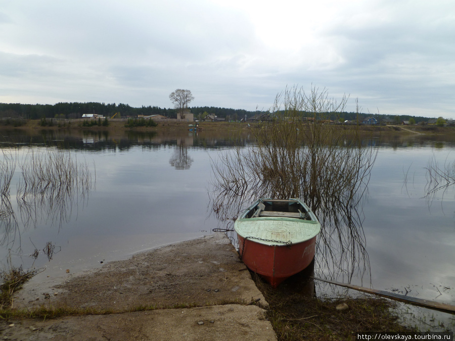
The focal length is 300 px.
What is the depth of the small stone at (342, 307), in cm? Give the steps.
Edge pixels: (335, 308), (348, 306)
Actual size ≈ 21.9 cm
Size in the image = sqrt((348 - 335)^2 + (308 - 306)^2) = 13 px
Depth = focal length * actual size / size in the image = 300 * 21.9 / 13 = 505.4 cm
